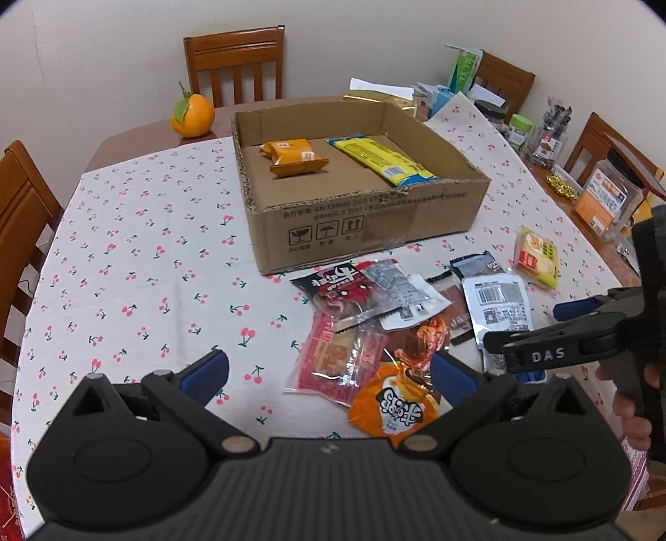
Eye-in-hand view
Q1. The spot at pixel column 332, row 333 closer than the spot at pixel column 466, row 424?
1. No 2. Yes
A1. 1

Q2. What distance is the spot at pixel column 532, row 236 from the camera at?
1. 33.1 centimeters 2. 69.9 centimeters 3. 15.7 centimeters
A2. 1

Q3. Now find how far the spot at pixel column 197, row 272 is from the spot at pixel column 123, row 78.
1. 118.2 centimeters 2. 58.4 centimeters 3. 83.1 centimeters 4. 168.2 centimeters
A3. 1

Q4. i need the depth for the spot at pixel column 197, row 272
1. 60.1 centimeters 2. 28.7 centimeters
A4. 2

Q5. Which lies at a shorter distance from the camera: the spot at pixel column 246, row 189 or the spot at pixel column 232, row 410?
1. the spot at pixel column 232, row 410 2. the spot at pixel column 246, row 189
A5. 1

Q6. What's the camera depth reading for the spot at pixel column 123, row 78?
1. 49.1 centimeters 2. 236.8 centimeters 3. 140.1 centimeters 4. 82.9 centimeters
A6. 4

